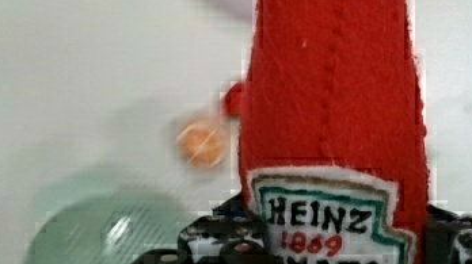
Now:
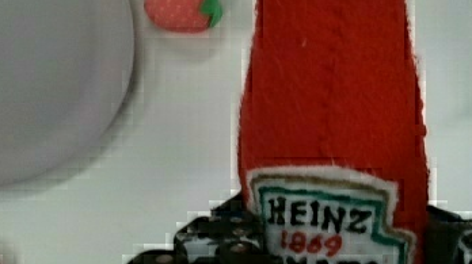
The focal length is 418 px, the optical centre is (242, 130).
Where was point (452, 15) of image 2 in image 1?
[178, 183]
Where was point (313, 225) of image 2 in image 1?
moved
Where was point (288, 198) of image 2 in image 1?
moved
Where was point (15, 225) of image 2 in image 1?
out of view
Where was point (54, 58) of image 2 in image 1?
out of view
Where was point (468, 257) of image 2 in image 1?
on the gripper
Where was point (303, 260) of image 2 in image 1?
moved
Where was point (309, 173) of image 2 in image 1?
moved
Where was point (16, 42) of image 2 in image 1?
out of view
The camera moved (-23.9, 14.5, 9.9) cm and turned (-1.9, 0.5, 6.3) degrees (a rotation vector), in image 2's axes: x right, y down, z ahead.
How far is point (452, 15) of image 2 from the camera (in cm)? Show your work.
Same point in image 1: (178, 183)
Lens distortion: small
Corrected for the turn = (178, 183) rotated by (1.9, -0.5, -6.3) degrees = (180, 176)
Shift in x = 180 - 452 = -272 px
Pixels from centre = 180 - 242 = -62 px
Depth = (focal length * move right - pixels from centre * move ahead) / shift = (418 * (-23.9) - (-62) * 9.9) / (-272) = (-9990.2 - (-613.8)) / (-272) = -9376.4 / (-272) = 34.5 cm
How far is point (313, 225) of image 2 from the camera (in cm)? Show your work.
Same point in image 1: it moved, so can't triangulate
Depth ≈ 11.4 cm
